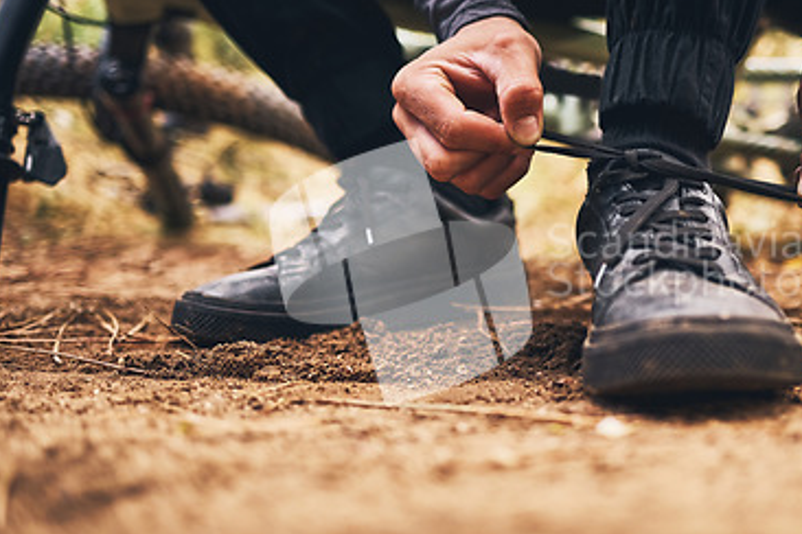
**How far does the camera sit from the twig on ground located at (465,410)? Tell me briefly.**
It's 40.8 cm away.

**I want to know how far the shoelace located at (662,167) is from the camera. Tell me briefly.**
Its depth is about 46.4 cm.

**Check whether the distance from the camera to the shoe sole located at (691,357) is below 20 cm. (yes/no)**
no

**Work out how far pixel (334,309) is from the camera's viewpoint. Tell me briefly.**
Maybe 57.7 cm.

